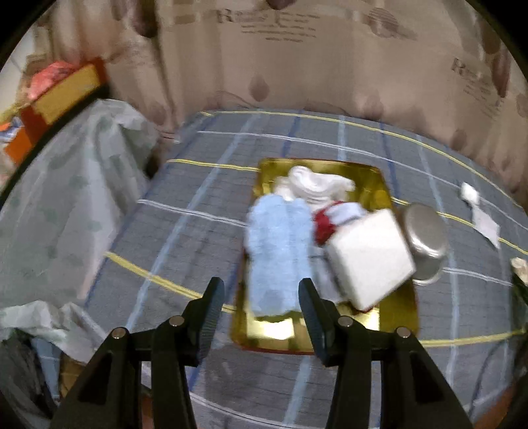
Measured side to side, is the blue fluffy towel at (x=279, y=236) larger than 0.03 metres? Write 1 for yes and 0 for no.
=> 1
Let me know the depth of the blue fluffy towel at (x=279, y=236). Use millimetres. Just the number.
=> 175
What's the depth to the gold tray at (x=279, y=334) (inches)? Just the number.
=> 7.4
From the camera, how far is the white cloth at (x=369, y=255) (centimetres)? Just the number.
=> 15.3
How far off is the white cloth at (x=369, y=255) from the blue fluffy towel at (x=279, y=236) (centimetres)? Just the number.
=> 8.1
